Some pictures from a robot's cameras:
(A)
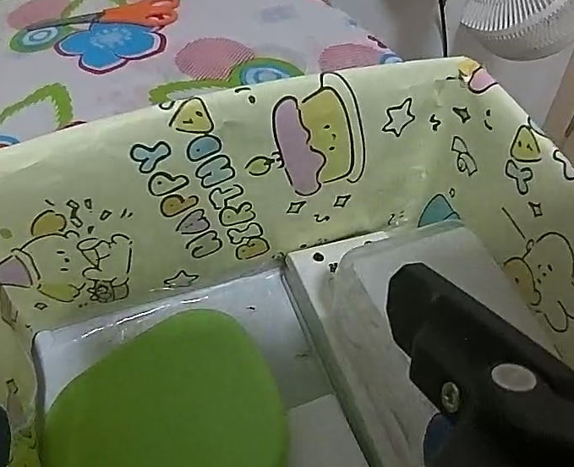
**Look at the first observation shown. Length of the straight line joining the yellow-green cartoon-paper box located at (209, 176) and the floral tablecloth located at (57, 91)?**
20.9 cm

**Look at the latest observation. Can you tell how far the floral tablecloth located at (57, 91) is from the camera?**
31.0 cm

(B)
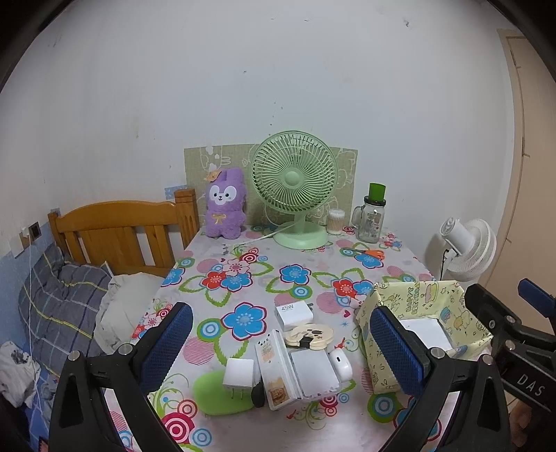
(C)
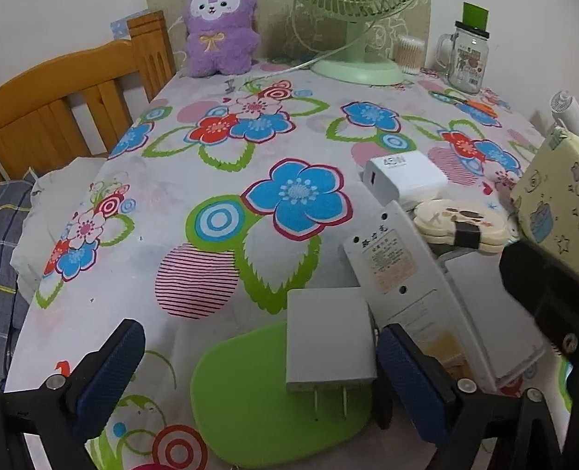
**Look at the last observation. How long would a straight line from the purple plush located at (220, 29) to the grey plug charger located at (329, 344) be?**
48.8 cm

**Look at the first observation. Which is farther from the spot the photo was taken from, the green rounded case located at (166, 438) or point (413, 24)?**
point (413, 24)

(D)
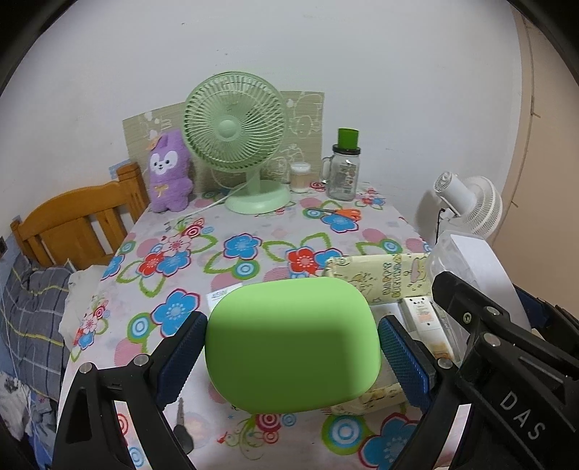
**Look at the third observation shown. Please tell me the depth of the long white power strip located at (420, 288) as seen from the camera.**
13.2 cm

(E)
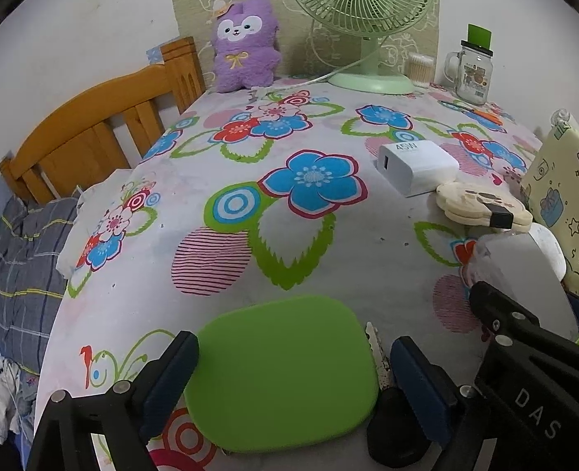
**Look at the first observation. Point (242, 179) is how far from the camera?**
16.9 cm

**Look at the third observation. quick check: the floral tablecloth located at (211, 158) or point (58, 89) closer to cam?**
the floral tablecloth located at (211, 158)

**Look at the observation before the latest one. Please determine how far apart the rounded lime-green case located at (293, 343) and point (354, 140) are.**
50.9 cm

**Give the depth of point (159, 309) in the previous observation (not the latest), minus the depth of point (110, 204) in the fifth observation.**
7.5 cm

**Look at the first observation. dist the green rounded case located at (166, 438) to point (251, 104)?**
10.3 cm

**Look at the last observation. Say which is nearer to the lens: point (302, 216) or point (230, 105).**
point (302, 216)

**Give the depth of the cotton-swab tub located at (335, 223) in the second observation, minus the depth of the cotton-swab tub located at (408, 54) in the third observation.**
24.7 cm

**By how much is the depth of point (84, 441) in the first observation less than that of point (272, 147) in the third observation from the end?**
12.2 cm

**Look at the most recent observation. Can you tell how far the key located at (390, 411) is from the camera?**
8.5 cm

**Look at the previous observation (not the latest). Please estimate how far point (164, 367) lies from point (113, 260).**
48.4 cm

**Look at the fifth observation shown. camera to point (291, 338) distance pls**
11.1 cm

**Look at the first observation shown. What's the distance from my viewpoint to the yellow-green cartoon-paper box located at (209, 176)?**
16.1 cm

